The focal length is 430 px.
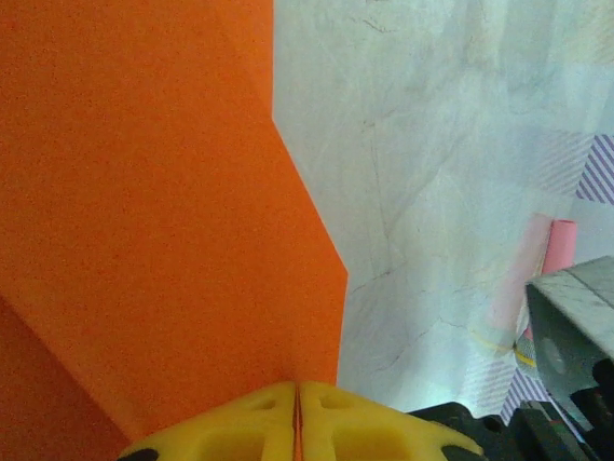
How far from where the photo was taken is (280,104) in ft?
0.291

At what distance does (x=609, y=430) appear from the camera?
0.096m

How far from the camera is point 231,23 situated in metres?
0.070

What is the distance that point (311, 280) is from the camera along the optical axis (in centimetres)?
10.3

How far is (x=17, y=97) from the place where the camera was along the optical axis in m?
0.049

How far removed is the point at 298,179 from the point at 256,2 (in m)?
0.034

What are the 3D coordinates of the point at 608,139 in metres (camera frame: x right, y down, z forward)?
(0.394, -0.118, 0.565)

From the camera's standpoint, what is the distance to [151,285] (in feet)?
0.226

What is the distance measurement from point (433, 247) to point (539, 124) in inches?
5.93

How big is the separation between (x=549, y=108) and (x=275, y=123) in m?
0.264

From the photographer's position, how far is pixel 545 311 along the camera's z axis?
10.8 cm

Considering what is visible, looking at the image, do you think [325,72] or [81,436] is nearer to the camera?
[81,436]

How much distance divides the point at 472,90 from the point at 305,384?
0.451 ft

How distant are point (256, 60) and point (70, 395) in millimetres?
64

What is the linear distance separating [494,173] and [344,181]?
0.143 m

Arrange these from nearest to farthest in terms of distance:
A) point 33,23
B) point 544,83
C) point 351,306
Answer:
point 33,23, point 351,306, point 544,83

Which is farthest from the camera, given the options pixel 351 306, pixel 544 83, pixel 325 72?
pixel 544 83

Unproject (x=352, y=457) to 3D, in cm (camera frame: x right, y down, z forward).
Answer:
(0.8, 3.8, 7.0)

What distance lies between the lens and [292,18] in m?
0.085

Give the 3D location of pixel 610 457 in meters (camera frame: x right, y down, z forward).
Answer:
(0.072, 0.054, 0.100)

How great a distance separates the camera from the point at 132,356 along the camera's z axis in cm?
6.9

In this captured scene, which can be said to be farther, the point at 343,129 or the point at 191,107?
the point at 343,129
